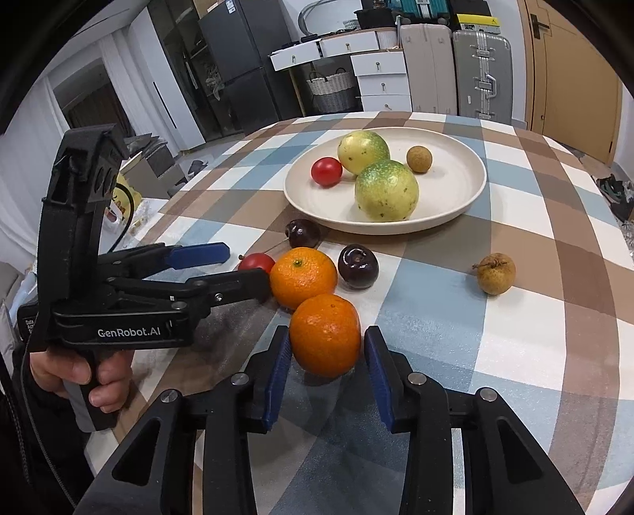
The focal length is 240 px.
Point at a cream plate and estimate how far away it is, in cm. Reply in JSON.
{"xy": [454, 181], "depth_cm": 20.4}
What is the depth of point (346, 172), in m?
0.25
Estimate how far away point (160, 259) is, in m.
0.16
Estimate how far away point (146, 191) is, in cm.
95.1
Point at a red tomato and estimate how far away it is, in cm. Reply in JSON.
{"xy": [327, 170], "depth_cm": 22.4}
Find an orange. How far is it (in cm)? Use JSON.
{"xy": [324, 331], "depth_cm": 10.0}
